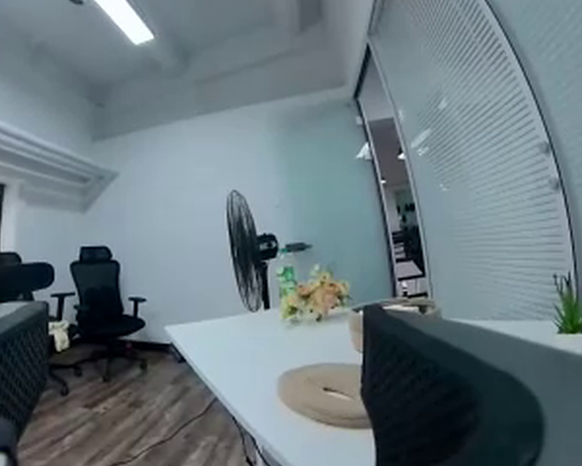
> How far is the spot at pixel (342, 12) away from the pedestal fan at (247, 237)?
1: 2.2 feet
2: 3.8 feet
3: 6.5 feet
3: 6.5 feet
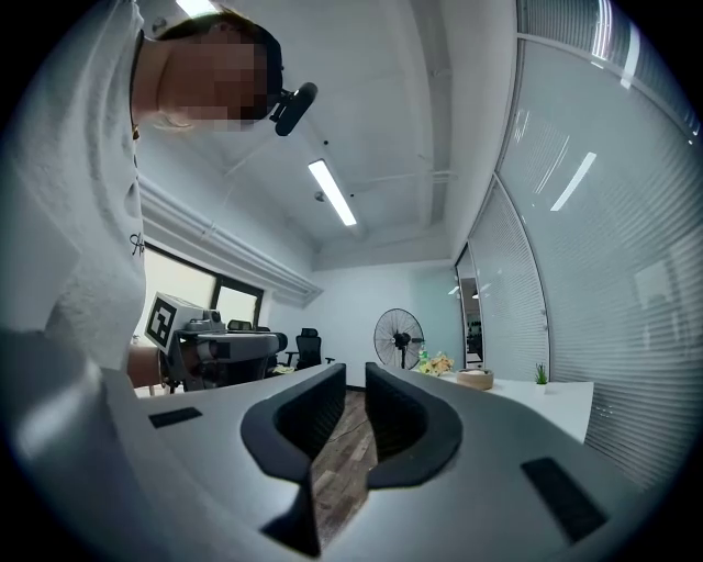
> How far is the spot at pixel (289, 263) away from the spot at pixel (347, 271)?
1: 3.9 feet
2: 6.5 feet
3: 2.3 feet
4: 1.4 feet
1: 3.9 feet
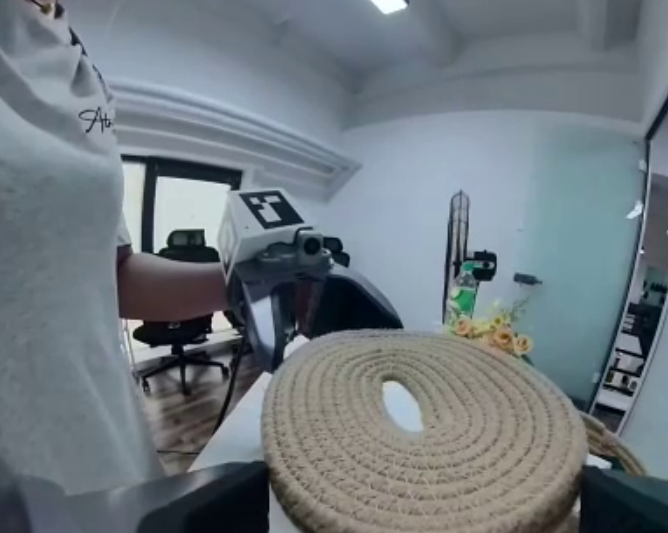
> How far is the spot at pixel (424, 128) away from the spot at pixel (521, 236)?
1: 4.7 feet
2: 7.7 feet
1: 4.7 feet
